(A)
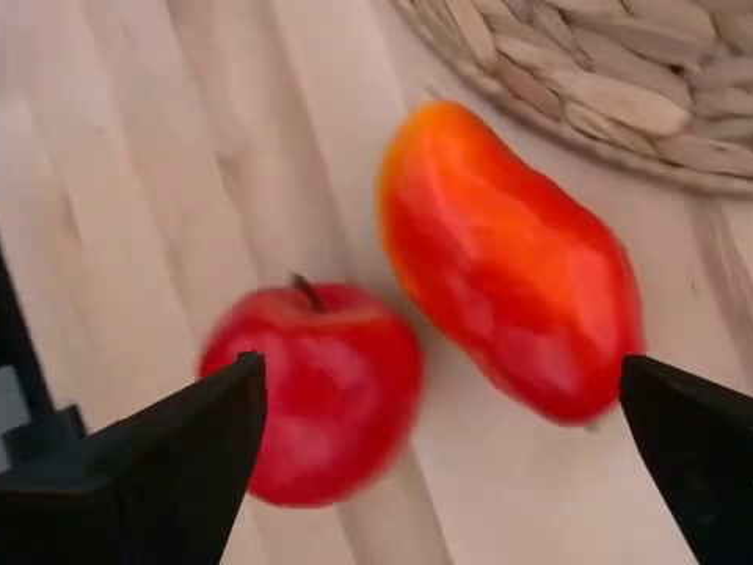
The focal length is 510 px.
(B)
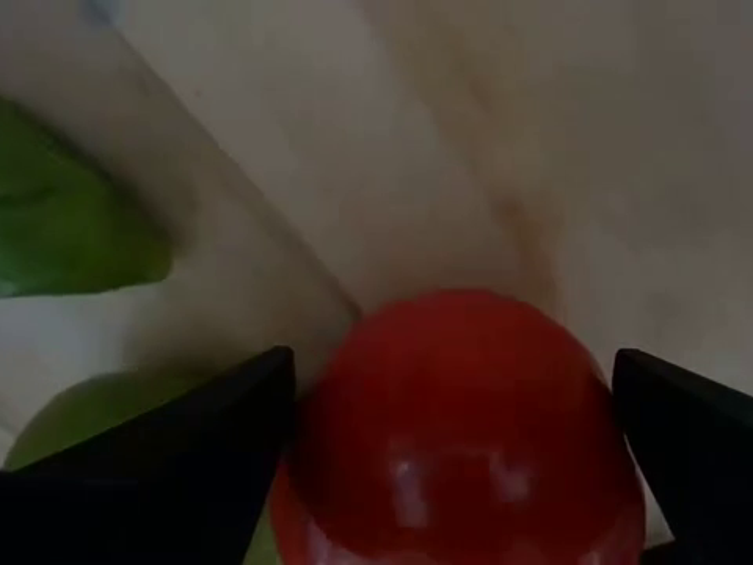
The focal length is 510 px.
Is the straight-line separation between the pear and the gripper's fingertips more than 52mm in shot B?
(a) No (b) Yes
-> b
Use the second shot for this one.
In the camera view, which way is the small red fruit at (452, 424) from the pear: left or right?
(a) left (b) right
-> b
